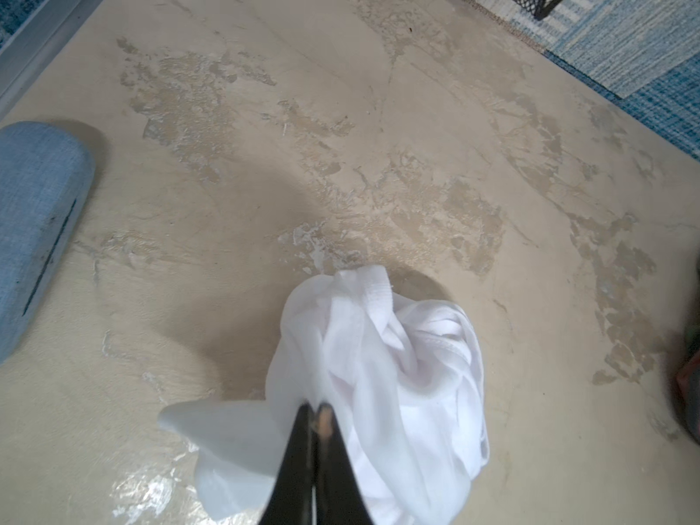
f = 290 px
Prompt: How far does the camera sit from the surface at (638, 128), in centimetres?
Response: 43.4 cm

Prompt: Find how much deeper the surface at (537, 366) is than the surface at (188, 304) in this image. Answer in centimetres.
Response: 9.9 cm

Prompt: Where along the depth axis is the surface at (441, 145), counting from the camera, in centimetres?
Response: 32.1 cm

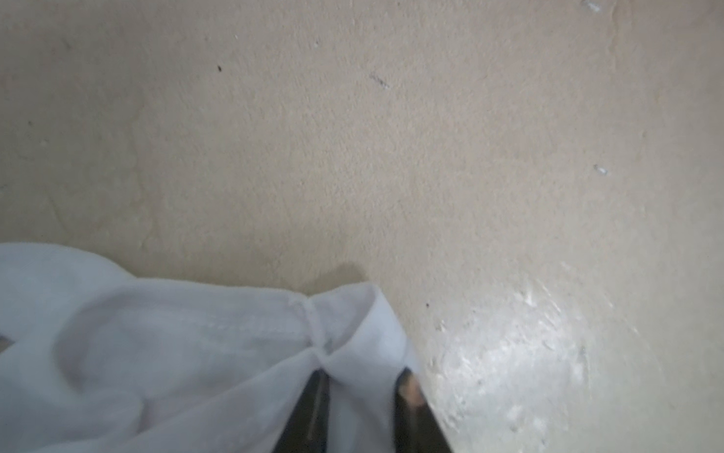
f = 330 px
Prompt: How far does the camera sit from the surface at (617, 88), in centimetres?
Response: 11.1 cm

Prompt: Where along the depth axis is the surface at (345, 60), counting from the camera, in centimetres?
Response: 10.6 cm

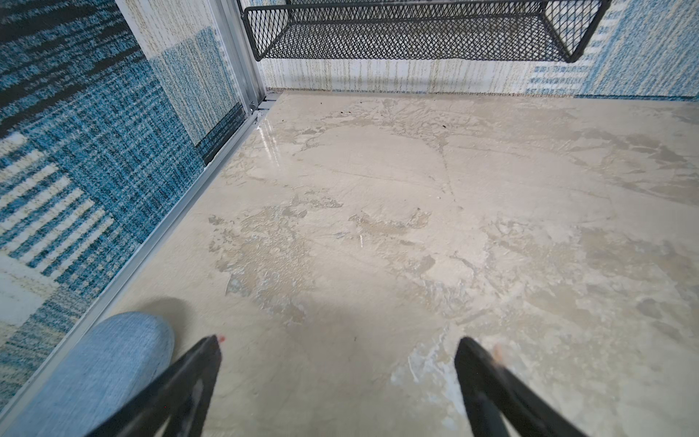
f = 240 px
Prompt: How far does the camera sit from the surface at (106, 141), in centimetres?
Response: 25.2 cm

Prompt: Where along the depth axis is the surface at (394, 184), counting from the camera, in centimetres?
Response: 25.7 cm

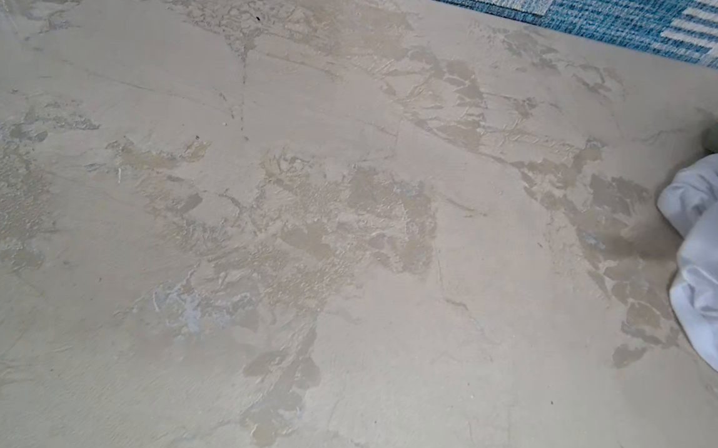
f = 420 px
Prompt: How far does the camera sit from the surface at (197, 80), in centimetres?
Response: 34.3 cm

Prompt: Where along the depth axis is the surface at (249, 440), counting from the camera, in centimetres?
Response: 23.8 cm

